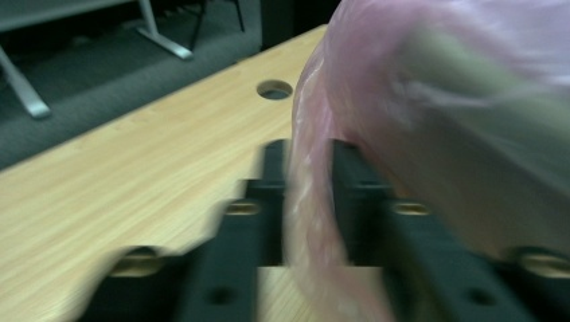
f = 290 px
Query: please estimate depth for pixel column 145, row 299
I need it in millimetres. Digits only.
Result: 53
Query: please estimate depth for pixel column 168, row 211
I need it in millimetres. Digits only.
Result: 260
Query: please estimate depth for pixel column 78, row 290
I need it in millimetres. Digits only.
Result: 210
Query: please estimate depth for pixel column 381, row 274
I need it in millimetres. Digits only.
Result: 77
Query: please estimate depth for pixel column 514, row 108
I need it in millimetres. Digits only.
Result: 75
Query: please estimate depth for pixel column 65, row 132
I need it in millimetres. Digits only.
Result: 1222
